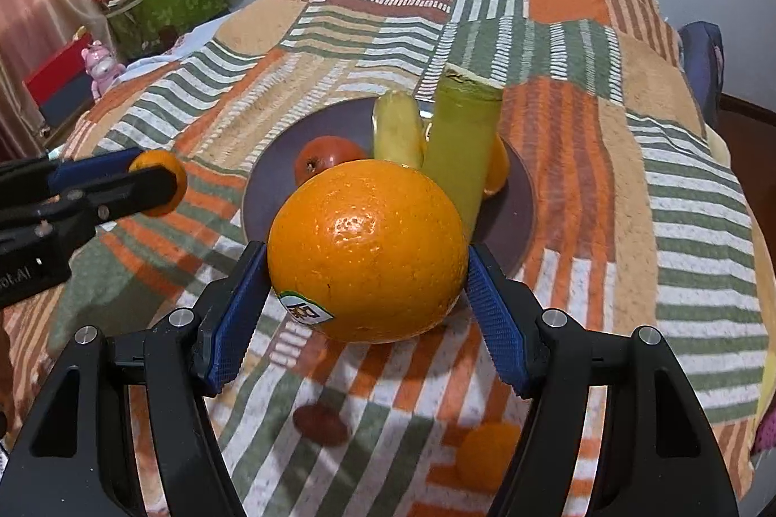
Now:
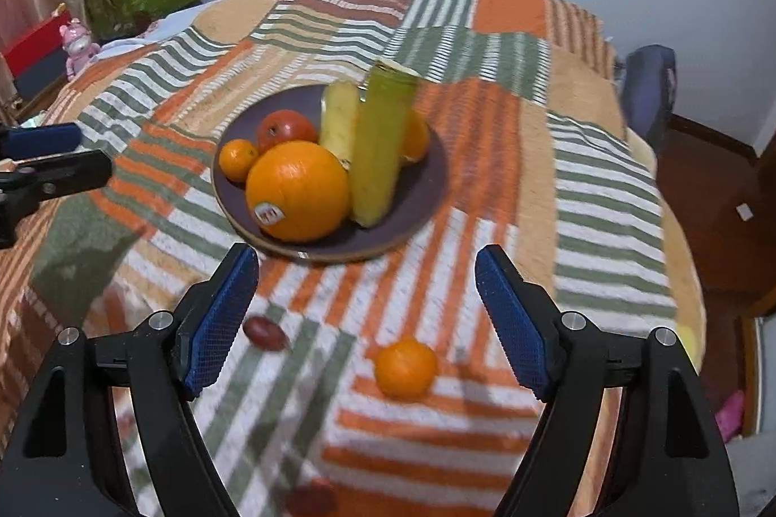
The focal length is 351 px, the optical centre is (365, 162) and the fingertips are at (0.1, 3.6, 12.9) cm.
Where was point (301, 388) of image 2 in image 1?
[367, 483]
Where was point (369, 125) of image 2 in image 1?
[446, 155]
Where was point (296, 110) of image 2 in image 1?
[340, 134]
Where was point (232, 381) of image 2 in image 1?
[283, 476]
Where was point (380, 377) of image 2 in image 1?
[463, 467]
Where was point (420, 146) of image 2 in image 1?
[501, 171]
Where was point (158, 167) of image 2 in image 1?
[181, 211]
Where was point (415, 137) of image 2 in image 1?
[498, 163]
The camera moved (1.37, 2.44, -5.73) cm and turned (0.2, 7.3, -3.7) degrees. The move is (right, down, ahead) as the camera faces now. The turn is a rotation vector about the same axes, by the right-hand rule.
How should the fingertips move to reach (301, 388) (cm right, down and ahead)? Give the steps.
Match in image 1: (367, 483)
Lens distortion: too large to triangulate
Depth: about 17.3 cm
Right of the camera: about -3.8 cm
Down from the camera: about 13.3 cm
Offset = (right, down, depth) - fingertips = (-3.8, 13.3, 17.3) - (0.1, 3.6, 12.9) = (-3.9, 9.7, 4.4) cm
Would closing now pinch that exact spot? no
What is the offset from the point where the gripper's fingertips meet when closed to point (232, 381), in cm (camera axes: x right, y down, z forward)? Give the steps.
Match in image 1: (283, 476)
Lens distortion: too large to triangulate
Depth: about 17.0 cm
Right of the camera: about -8.0 cm
Down from the camera: about 13.2 cm
Offset = (right, down, depth) - fingertips = (-8.0, 13.2, 17.0) - (0.1, 3.6, 12.9) = (-8.1, 9.6, 4.1) cm
Would closing now pinch that exact spot? no
